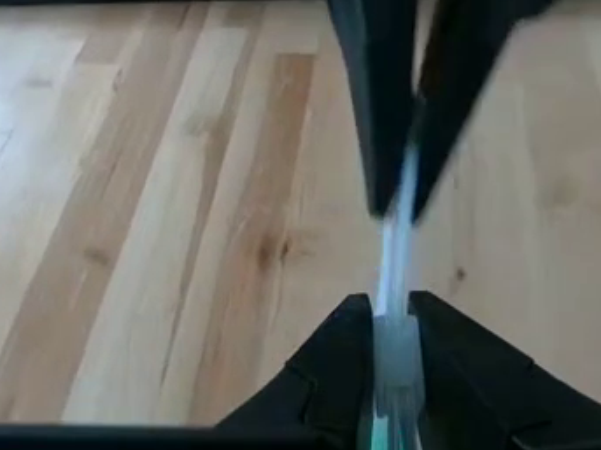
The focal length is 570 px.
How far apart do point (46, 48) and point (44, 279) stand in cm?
20.4

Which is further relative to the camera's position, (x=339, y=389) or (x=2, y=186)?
(x=2, y=186)

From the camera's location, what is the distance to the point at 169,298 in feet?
0.969

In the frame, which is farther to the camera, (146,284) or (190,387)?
(146,284)

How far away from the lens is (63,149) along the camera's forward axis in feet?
1.200

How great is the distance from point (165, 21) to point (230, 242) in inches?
8.26

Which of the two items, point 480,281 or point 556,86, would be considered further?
point 556,86

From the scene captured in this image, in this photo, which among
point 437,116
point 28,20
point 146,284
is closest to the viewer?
point 437,116

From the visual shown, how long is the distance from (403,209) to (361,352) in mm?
52

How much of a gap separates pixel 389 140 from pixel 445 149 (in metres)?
0.013

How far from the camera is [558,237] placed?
0.937 ft

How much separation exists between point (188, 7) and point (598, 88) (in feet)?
0.972

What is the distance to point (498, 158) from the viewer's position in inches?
12.49

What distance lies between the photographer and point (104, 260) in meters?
0.314

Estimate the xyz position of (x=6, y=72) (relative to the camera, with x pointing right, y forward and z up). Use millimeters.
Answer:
(-212, 418, 110)

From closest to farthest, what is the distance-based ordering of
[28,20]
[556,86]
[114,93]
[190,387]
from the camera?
[190,387]
[556,86]
[114,93]
[28,20]

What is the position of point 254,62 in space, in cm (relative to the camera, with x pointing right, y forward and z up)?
(-3.1, 39.0, 11.1)

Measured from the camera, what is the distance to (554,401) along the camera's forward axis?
63mm

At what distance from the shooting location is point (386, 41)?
12.0 cm

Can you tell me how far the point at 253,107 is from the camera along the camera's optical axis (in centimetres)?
36.5

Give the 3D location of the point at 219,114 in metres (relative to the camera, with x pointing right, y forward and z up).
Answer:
(-0.051, 0.365, 0.070)

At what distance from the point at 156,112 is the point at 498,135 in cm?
21.5

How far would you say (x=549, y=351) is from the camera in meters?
0.254
